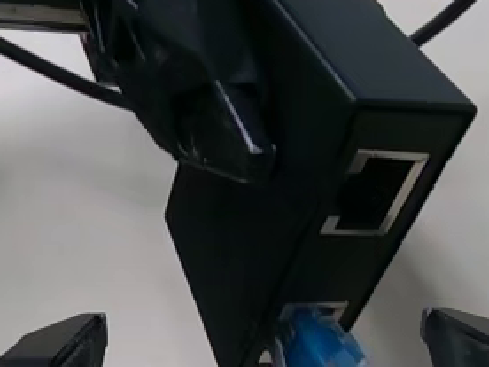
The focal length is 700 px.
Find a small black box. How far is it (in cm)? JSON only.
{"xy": [367, 121], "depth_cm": 8.8}
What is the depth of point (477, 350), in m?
0.094
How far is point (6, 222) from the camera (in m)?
0.278
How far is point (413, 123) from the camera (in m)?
0.089
